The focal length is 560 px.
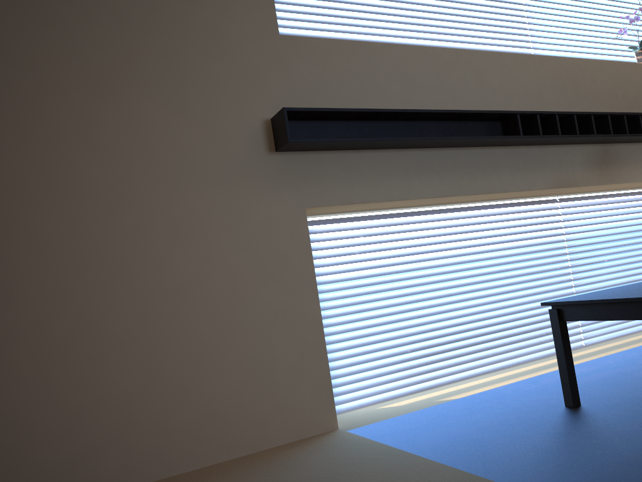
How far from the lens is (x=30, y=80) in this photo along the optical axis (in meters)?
2.91

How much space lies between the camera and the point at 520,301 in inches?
187

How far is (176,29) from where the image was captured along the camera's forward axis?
10.8ft

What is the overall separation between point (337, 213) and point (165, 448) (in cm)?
195

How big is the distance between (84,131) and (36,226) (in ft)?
1.88

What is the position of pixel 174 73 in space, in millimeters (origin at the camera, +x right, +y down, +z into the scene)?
(-858, -1065, 3257)

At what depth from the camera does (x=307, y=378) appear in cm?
340

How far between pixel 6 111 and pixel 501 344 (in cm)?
384

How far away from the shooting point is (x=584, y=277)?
5.11m

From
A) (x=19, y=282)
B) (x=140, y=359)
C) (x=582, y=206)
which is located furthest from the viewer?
(x=582, y=206)

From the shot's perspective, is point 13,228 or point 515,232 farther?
point 515,232

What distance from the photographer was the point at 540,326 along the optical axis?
4809 mm

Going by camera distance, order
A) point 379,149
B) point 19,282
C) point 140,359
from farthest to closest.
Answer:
point 379,149 > point 140,359 > point 19,282

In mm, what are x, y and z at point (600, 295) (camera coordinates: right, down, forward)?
(1559, 224, 3103)

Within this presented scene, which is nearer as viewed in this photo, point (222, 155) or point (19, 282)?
point (19, 282)

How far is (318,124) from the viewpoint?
11.9 ft

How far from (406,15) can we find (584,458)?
3595 mm

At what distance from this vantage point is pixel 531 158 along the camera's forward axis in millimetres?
4489

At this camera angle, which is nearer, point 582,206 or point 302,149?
point 302,149

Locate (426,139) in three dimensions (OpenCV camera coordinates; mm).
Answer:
(717, -786, 3771)

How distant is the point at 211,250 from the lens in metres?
3.23

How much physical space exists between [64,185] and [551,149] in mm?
3706

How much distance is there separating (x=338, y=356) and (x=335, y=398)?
0.29 m
